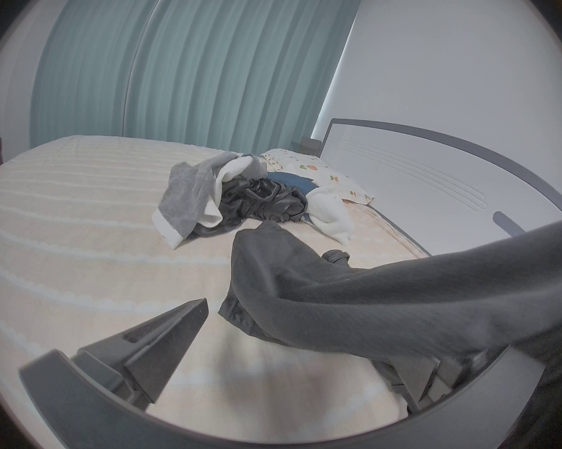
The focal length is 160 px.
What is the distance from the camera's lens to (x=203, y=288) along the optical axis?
189 millimetres

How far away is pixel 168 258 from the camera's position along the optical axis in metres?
0.206

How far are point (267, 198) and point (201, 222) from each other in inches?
5.69

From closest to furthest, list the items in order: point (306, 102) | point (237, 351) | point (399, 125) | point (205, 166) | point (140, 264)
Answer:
point (237, 351)
point (140, 264)
point (205, 166)
point (399, 125)
point (306, 102)

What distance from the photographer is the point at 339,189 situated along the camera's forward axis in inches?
27.96

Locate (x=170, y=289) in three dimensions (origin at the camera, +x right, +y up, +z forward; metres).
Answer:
(-0.136, -0.081, 0.169)

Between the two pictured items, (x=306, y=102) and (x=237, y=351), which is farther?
(x=306, y=102)

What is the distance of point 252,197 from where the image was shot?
0.340 metres

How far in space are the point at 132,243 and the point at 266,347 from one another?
0.795 ft

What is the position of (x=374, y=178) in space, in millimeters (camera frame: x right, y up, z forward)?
(468, 230, 738)

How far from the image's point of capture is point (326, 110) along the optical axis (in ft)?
4.023

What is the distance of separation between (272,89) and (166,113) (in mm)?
912

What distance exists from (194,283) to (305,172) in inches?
23.41

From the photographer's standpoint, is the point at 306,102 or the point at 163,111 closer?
the point at 163,111

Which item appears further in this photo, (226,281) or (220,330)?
(226,281)

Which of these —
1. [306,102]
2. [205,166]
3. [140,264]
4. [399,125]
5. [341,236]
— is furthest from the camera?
[306,102]

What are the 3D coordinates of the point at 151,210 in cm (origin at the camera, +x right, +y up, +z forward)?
(-26.0, 2.7, 27.5)

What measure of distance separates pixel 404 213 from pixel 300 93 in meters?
1.346

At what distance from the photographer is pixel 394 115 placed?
2.050 ft

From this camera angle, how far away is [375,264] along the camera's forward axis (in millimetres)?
364

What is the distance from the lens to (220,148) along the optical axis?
1.311m

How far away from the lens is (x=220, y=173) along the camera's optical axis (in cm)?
26.2

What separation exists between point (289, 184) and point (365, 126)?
0.763 metres
